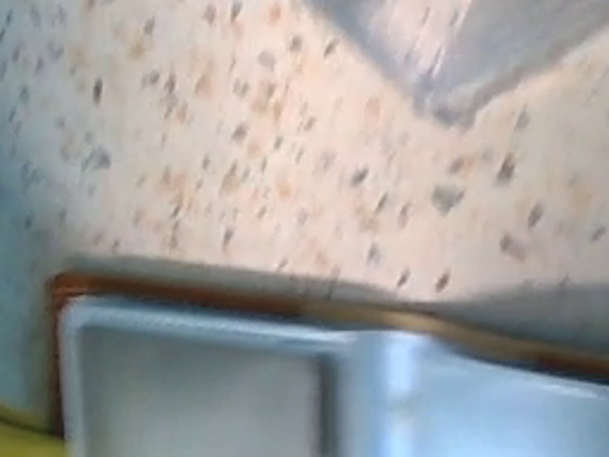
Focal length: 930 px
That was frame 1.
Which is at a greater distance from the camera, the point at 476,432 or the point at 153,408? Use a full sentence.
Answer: For the point at 476,432 versus the point at 153,408, the deeper object is the point at 153,408.
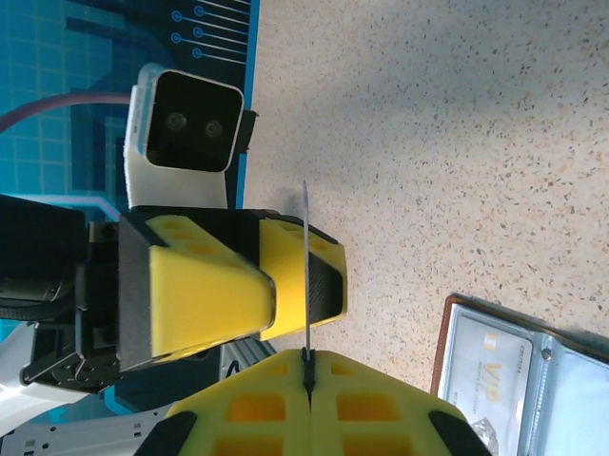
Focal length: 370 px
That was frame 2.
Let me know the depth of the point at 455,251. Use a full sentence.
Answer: The point at 455,251 has a depth from the camera of 0.29 m.
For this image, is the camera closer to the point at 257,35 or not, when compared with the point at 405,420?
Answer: No.
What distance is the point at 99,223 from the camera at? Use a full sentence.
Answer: Looking through the camera, the point at 99,223 is about 0.16 m away.
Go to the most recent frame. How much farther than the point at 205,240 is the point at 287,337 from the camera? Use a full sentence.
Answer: The depth of the point at 287,337 minus the depth of the point at 205,240 comes out to 0.42 m.
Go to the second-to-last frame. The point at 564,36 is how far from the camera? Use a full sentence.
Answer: The point at 564,36 is at a depth of 0.12 m.
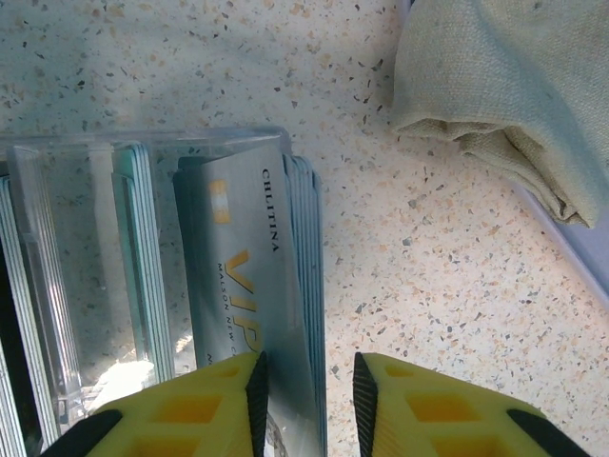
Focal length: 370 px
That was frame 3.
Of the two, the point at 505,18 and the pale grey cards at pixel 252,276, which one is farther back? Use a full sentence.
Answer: Of the two, the point at 505,18 and the pale grey cards at pixel 252,276, the farther is the point at 505,18.
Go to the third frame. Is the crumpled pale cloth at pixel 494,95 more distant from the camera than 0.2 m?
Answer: No.
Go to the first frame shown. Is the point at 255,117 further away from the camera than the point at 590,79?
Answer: Yes.
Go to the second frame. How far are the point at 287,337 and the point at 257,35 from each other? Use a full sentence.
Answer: Between the point at 287,337 and the point at 257,35, the distance is 0.53 m.
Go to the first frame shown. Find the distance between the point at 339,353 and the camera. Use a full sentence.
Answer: The distance between the lens and the point at 339,353 is 0.14 m.
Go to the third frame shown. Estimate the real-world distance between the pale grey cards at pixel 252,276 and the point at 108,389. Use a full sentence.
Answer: The point at 108,389 lies at a distance from the pale grey cards at pixel 252,276 of about 0.11 m.
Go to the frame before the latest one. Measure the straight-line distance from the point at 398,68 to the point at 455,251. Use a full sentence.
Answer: Measured point to point, the point at 398,68 and the point at 455,251 are 0.18 m apart.
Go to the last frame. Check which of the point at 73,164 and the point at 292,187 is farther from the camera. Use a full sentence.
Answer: Between the point at 73,164 and the point at 292,187, the more distant from the lens is the point at 73,164.
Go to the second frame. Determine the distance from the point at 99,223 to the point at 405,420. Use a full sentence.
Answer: Measured point to point, the point at 99,223 and the point at 405,420 are 0.15 m apart.
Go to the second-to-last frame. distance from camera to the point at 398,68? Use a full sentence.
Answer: By my estimate, the point at 398,68 is 0.35 m from the camera.
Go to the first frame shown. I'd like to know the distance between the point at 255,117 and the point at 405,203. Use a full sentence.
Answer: The point at 255,117 and the point at 405,203 sit about 0.03 m from each other.
